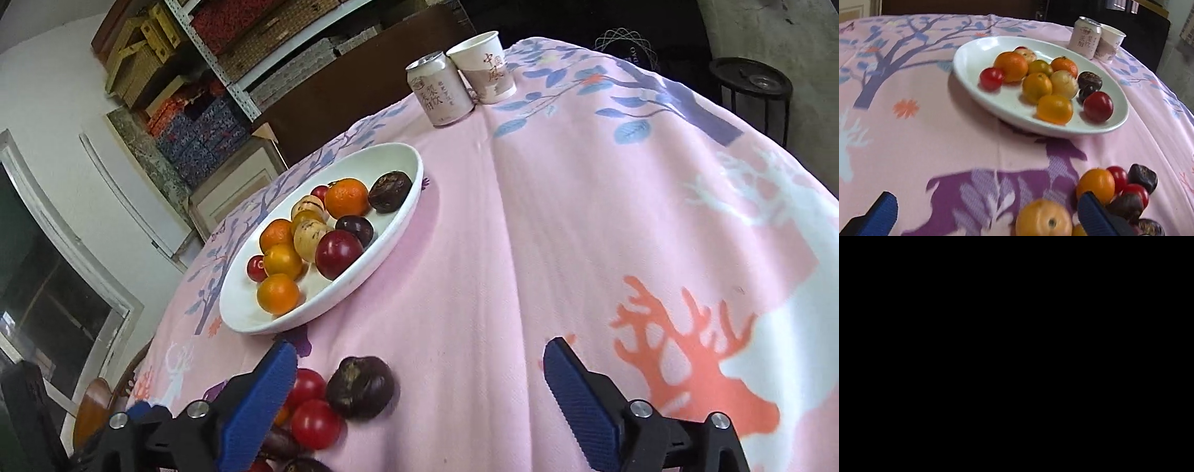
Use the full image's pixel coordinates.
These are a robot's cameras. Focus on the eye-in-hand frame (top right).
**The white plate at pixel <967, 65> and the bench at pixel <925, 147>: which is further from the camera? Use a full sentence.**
Out of the white plate at pixel <967, 65> and the bench at pixel <925, 147>, the one further from the camera is the white plate.

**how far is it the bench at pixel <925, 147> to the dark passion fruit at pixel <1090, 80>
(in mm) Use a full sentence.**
The direct distance between the bench at pixel <925, 147> and the dark passion fruit at pixel <1090, 80> works out to 261 mm.

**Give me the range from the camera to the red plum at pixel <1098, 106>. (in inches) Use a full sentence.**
The camera is separated from the red plum at pixel <1098, 106> by 9.6 in.

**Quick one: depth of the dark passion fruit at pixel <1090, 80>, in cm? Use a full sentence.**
Relative to the camera, the dark passion fruit at pixel <1090, 80> sits at a depth of 31.1 cm.

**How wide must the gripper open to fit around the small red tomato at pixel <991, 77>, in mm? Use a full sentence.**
The estimated width of the small red tomato at pixel <991, 77> is 30 mm.

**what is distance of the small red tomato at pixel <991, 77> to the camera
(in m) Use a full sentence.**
From the viewpoint of this photo, the small red tomato at pixel <991, 77> is 0.266 m away.

